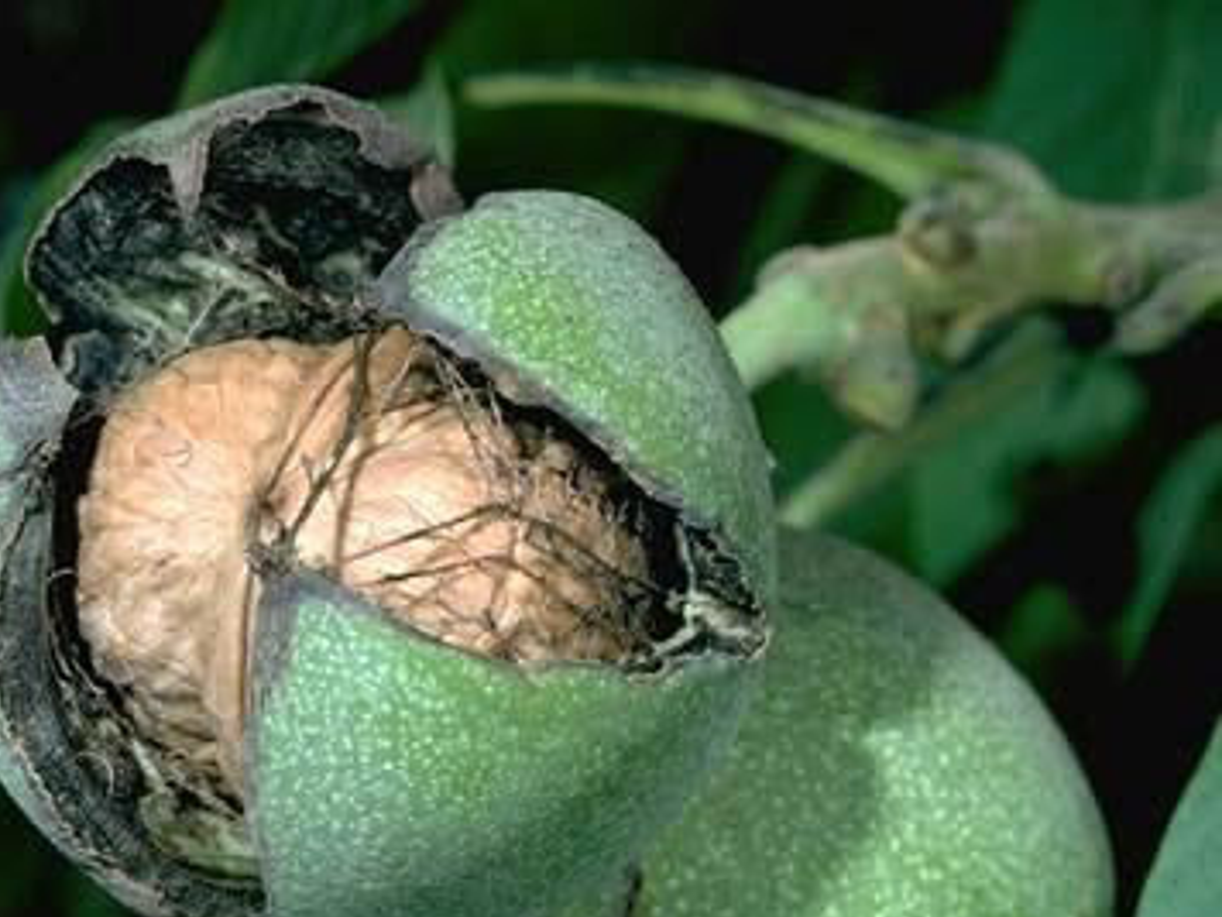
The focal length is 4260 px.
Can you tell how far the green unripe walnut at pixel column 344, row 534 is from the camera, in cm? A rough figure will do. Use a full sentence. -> Measured from the camera, the green unripe walnut at pixel column 344, row 534 is 26 cm away.
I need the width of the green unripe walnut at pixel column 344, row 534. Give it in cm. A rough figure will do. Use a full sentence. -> In reality, the green unripe walnut at pixel column 344, row 534 is 5 cm wide.
